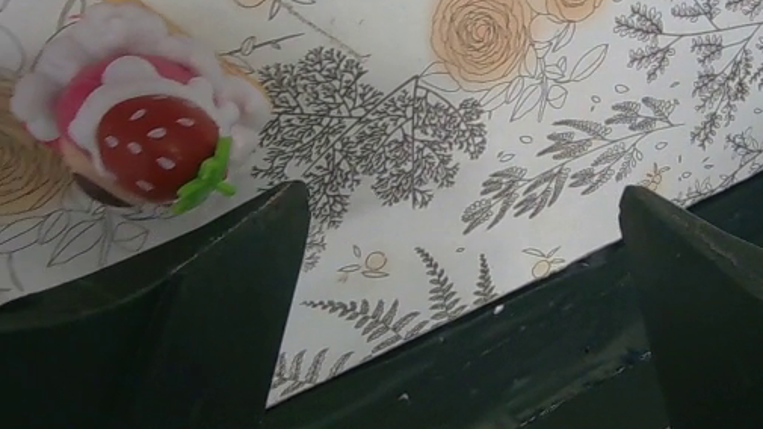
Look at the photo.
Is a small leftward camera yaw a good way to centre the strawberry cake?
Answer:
yes
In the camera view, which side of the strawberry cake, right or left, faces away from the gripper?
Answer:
left
